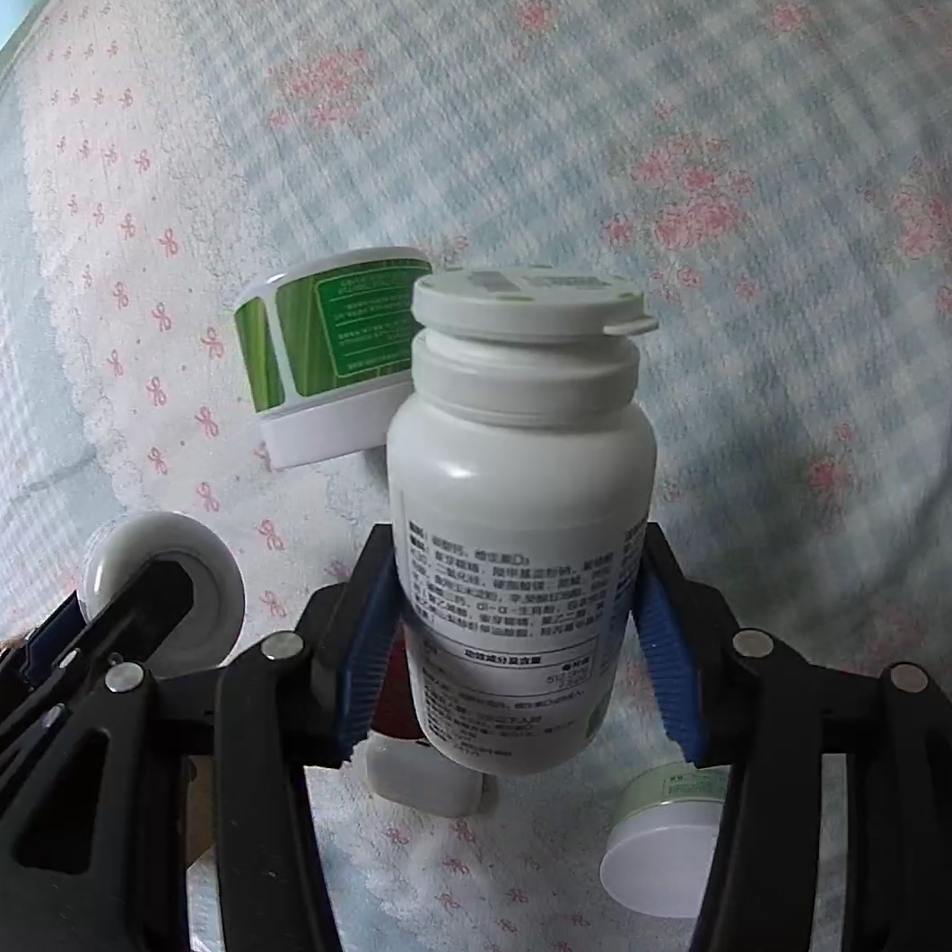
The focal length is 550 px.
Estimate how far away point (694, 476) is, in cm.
18.1
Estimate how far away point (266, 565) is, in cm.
23.7
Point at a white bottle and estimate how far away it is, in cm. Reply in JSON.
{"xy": [522, 444], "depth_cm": 8.0}
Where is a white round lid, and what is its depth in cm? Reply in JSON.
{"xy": [533, 302], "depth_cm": 7.6}
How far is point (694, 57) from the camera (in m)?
0.163
